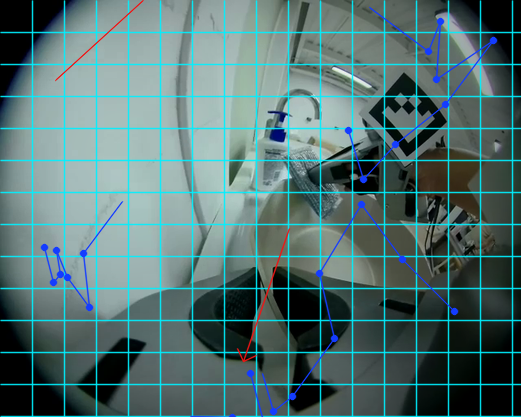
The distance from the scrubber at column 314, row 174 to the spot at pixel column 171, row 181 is 18.6 cm.
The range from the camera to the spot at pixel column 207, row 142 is 10.2 cm.
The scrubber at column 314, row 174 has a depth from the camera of 18.5 cm.
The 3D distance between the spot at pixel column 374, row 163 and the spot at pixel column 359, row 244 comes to 19.7 cm.
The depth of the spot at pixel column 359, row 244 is 22.5 cm.
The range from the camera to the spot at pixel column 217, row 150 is 12.7 cm.
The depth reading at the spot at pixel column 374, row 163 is 10.5 cm.
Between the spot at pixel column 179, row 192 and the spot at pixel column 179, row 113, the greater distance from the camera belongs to the spot at pixel column 179, row 192.
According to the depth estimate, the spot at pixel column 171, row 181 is 7.3 cm from the camera.
